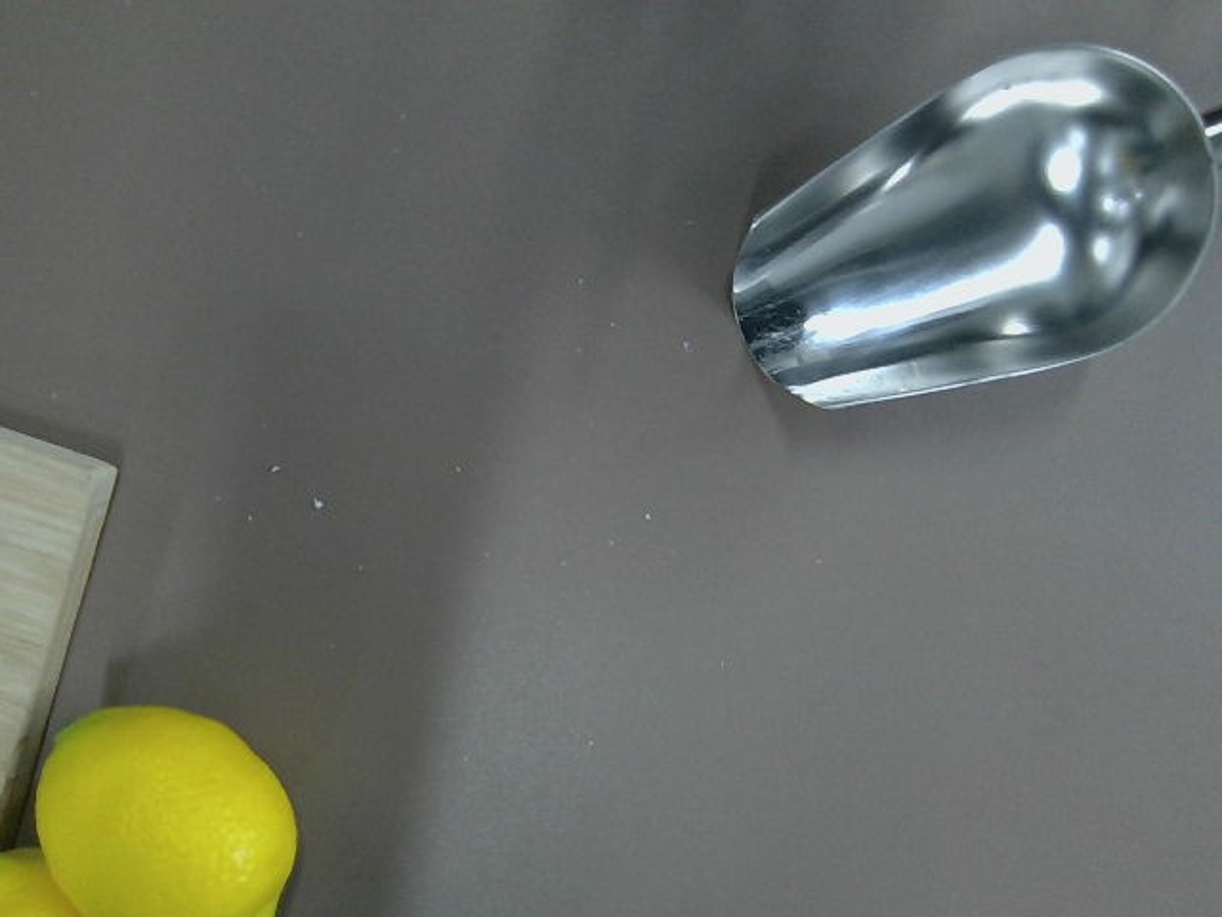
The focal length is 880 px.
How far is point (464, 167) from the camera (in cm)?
30.9
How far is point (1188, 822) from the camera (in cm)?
33.2
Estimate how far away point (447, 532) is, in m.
0.32
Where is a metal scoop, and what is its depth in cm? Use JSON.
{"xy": [1024, 220], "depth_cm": 29.4}
